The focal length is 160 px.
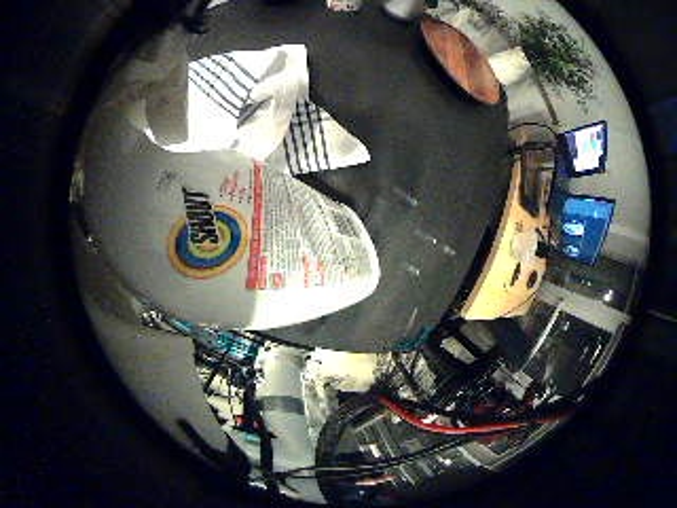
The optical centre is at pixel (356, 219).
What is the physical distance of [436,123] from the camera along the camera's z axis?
25.0 cm

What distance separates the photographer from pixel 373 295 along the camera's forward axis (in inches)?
10.07

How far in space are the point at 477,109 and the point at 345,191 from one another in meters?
0.384

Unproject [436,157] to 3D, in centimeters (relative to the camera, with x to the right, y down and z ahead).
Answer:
(13.7, -10.2, 25.7)

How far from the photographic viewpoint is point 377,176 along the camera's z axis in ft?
0.756

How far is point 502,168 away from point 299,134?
486 millimetres

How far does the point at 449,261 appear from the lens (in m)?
0.298

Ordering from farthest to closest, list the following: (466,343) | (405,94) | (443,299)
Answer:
(466,343), (443,299), (405,94)

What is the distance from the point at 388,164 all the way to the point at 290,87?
0.539ft

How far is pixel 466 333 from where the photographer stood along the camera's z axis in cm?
120.4

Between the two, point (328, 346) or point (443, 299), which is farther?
point (443, 299)

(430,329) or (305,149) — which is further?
(430,329)

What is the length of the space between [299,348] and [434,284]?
0.361 metres

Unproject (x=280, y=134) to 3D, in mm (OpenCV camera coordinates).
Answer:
(-81, -81, 139)

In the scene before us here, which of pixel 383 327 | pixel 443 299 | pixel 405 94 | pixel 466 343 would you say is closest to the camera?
pixel 405 94

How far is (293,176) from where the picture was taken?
19.6 centimetres

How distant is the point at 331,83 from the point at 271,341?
0.547 m

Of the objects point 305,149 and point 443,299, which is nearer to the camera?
point 305,149

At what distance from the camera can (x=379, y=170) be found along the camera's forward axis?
230 millimetres

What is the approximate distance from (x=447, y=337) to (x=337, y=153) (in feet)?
6.423

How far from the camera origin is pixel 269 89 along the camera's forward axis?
10.9cm

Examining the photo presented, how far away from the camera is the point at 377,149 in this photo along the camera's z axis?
0.738 feet

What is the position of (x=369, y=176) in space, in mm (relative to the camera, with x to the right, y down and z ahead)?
(13, -56, 227)
